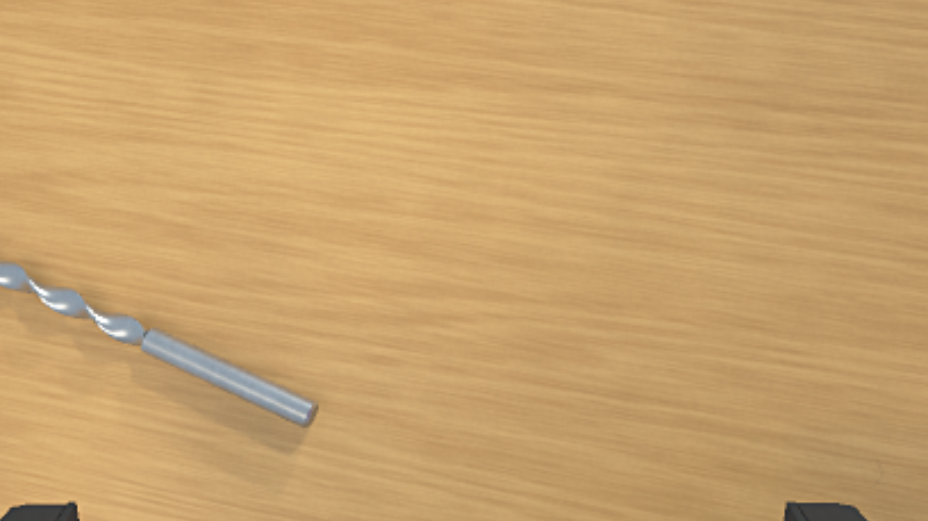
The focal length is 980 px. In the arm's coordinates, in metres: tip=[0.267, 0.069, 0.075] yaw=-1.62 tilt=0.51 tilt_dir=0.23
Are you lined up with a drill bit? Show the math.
Drill bit: at (151, 342)
Spot straight below the gripper: (459, 484)
Offset right in the picture ≈ -0.051 m
Offset up in the picture ≈ 0.024 m
Picture right, in the arm's axes = (cos(yaw), sin(yaw)) = (cos(-1.62), sin(-1.62)) = (-0.049, -0.999)
Picture up, in the arm's axes = (-sin(yaw), cos(yaw)) = (0.999, -0.049)
Move = offset right × picture right + offset up × picture up = -0.051 × (-0.049, -0.999) + 0.024 × (0.999, -0.049) = (0.026, 0.050) m
New position = tip + move = (0.267, 0.069) + (0.026, 0.050) = (0.293, 0.119) m
Length of the move = √(0.026² + 0.050²) = 0.056 m
Lined up (within 0.02 m)? 0.056 ≥ 0.02, so no
